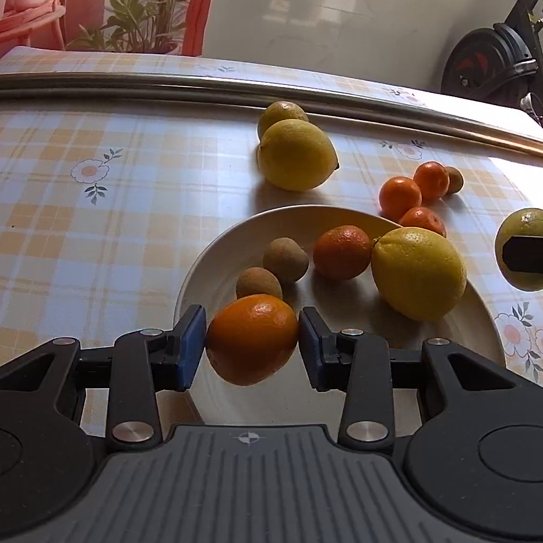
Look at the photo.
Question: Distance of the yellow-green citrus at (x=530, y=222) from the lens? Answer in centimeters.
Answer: 17.4 cm

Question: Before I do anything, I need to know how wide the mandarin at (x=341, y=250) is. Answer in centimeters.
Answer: 3.9 cm

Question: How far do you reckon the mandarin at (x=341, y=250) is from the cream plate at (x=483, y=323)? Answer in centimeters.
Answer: 10.8 cm

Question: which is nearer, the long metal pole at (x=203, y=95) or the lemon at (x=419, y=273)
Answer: the lemon

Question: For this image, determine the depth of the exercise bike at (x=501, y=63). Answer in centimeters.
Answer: 107.4 cm

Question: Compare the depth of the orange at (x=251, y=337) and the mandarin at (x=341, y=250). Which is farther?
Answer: the mandarin

